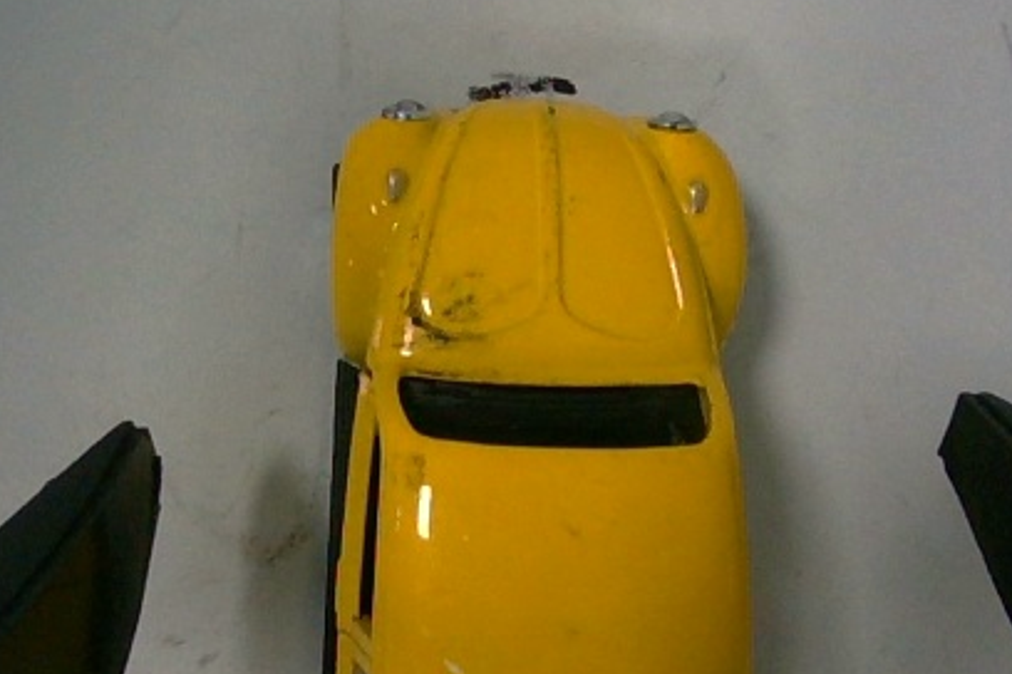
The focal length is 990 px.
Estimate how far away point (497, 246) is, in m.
0.101
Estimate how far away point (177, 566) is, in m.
0.121
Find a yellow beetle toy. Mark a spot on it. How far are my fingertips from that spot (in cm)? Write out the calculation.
Where the fingertips would meet: pixel (507, 431), depth: about 10.0 cm
Yellow beetle toy: pixel (541, 348), depth: about 9.8 cm
Ahead = object depth - fingertip depth = 9.8 - 10.0 = -0.2 cm
Right of the fingertips: about 0.3 cm
Down from the fingertips: about -0.9 cm
Distance = sqrt(ahead^2 + right^2 + down^2) = sqrt((-0.2)^2 + 0.3^2 + (-0.9)^2) = 1.0 cm
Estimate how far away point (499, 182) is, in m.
0.104
